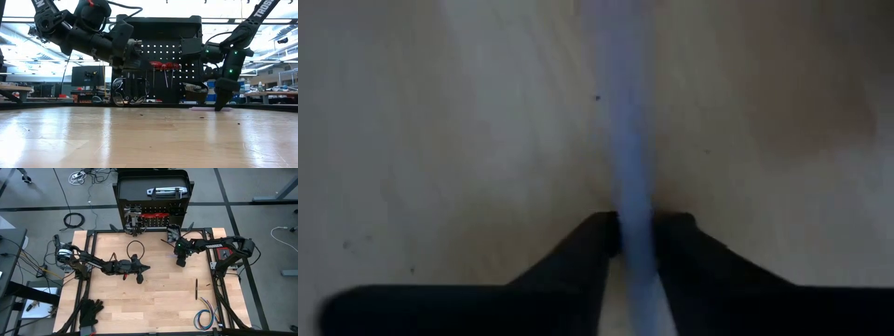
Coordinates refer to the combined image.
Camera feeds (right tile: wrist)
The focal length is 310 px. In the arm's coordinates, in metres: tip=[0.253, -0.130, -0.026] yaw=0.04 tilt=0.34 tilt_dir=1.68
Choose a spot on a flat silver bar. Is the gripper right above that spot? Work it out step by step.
Flat silver bar: pixel (629, 140)
Where the gripper would land: (626, 222)
Gap right in the image ≈ 0.000 m
Gap up in the image ≈ 0.027 m
Image right, in the arm's axes = (cos(yaw), sin(yaw)) = (cos(0.04), sin(0.04)) = (0.999, 0.040)
Image up, in the arm's axes = (-sin(yaw), cos(yaw)) = (-0.040, 0.999)
Move = gap right * image right + gap up * image up = 0.000 * (0.999, 0.040) + 0.027 * (-0.040, 0.999) = (-0.001, 0.027) m
Goal = tip + move = (0.253, -0.130) + (-0.001, 0.027) = (0.252, -0.103) m
Distance to move = sqrt((-0.001)^2 + 0.027^2) = 0.027 m
Lined up (within 0.02 m)? 0.027 >= 0.02, so no
